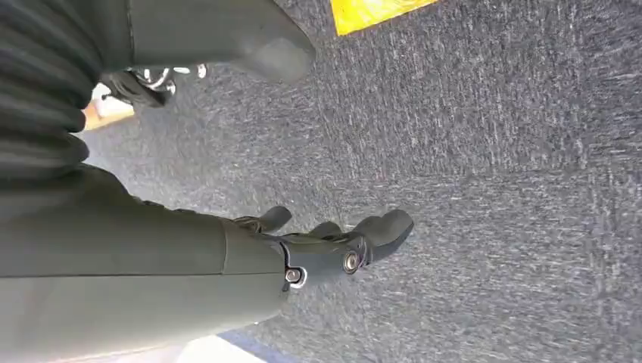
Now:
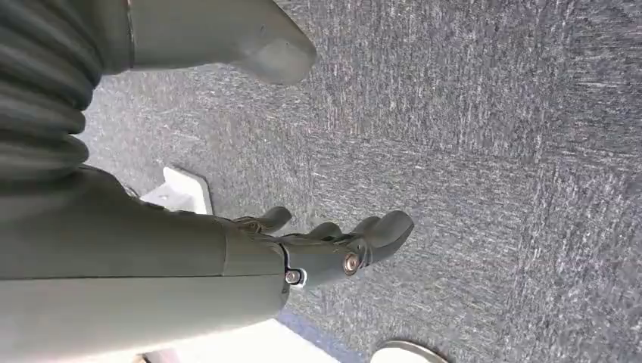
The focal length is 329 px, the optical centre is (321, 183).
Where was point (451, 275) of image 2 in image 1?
[520, 312]
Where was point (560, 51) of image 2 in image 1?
[576, 53]
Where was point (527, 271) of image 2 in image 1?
[610, 292]
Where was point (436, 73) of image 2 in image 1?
[451, 101]
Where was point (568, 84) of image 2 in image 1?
[594, 82]
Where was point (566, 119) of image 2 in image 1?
[604, 117]
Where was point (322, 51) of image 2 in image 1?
[334, 105]
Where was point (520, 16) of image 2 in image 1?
[523, 29]
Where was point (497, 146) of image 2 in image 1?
[535, 159]
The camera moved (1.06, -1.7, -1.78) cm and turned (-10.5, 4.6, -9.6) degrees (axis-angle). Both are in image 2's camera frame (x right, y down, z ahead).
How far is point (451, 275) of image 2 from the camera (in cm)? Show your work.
Same point in image 1: (520, 312)
Lens distortion: small
Without the rotation = (520, 312) rotated by (10.5, -4.6, 9.6) degrees = (459, 269)
Shift in x = 459 - 451 = 8 px, too small to triangulate
Depth by eye ≈ 71.2 cm
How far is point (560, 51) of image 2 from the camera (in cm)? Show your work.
Same point in image 1: (576, 53)
Lens distortion: small
Without the rotation = (576, 53) rotated by (10.5, -4.6, 9.6) degrees = (577, 33)
Shift in y = 33 - 51 = -18 px
Pixels from centre = 33 - 183 = -150 px
Depth = (focal length · move down - pixels from centre · move ahead) / shift = (329 · (-1.7) - (-150) · (-1.78)) / (-18) = (-559.3 - 267) / (-18) = -826.3 / (-18) = 45.9 cm
